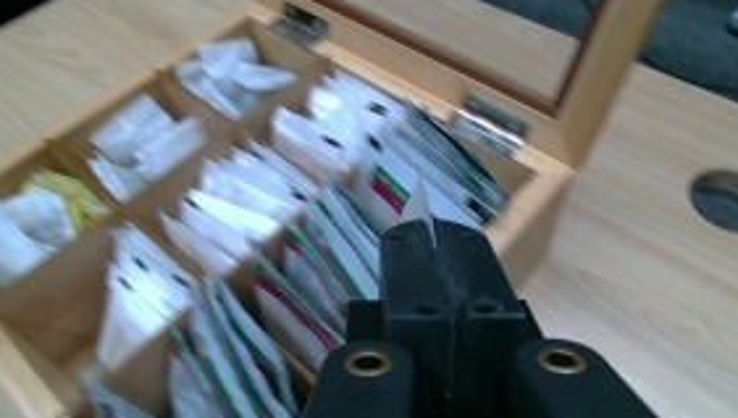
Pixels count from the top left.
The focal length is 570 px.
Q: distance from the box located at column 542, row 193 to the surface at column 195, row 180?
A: 16.9 cm.
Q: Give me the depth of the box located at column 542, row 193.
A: 25.7 cm.
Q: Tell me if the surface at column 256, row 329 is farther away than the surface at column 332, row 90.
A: No.
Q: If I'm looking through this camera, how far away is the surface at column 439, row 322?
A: 7.9 cm.
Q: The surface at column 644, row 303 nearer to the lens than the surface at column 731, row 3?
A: Yes.
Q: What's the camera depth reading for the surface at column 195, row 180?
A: 29.1 cm.
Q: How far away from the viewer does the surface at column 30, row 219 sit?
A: 27.9 cm.
